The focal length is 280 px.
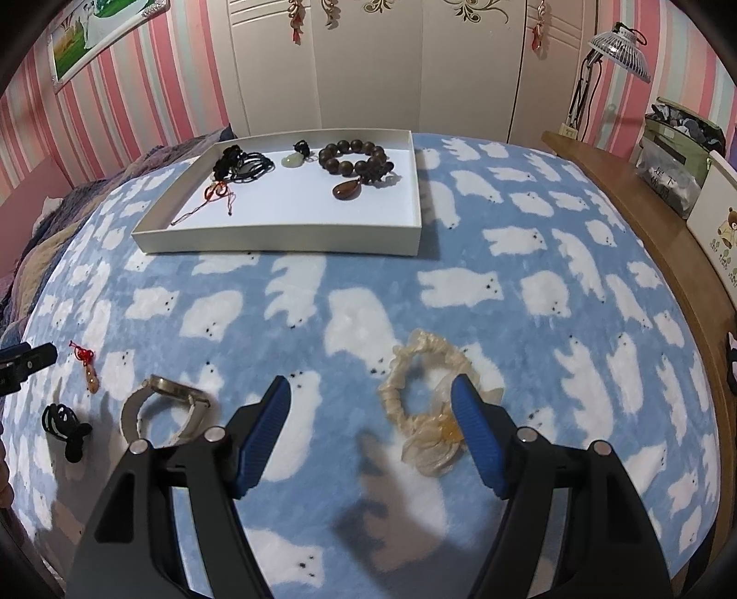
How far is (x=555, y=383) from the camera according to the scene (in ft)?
0.57

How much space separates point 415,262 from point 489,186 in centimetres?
17.8

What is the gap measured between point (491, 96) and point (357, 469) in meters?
1.26

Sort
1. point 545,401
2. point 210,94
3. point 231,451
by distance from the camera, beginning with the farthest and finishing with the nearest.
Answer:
point 210,94 → point 545,401 → point 231,451

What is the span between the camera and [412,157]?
315mm

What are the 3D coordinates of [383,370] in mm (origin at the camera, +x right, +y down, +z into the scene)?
(10, 46, 189)

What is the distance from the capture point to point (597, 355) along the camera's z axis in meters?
0.18

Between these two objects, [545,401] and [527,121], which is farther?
[527,121]

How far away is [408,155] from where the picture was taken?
371 mm

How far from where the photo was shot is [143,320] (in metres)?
0.21

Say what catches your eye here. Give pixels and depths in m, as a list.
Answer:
- bed blanket (530, 323): 0.207 m

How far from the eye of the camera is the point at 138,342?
199 millimetres

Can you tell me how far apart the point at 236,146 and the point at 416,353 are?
0.38 metres

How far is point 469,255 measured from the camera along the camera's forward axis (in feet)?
0.83

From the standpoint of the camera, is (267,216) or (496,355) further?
(267,216)

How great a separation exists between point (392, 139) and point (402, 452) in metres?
0.40

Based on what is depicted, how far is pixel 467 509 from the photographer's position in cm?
13.1

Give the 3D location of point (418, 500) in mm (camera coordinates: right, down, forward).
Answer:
(30, 117, 137)
